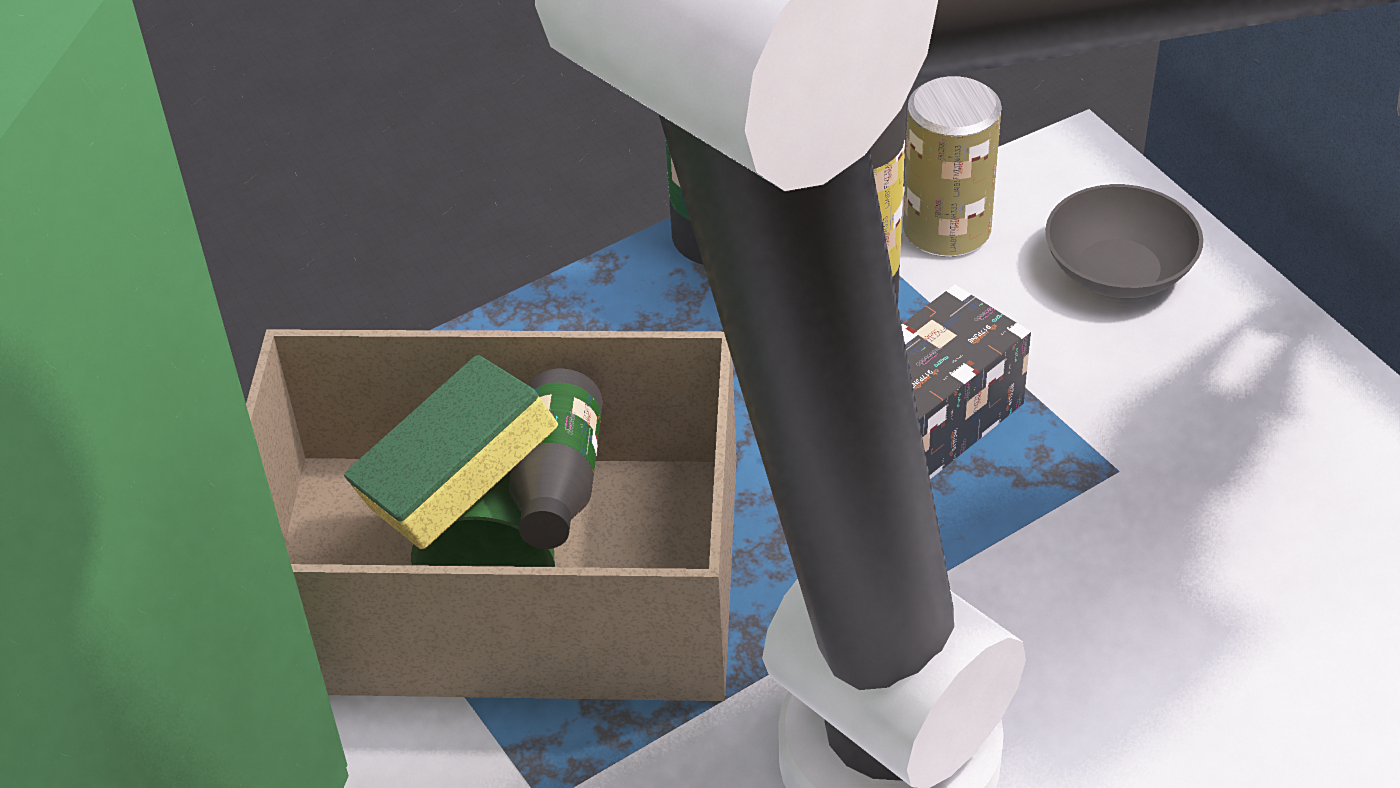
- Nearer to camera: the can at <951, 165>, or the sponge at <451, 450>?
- The sponge
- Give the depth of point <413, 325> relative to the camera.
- 2.4 m
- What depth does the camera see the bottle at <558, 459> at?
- 1.3 m
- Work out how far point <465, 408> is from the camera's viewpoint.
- 1.3 m
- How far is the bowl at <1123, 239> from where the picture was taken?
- 1.5 m
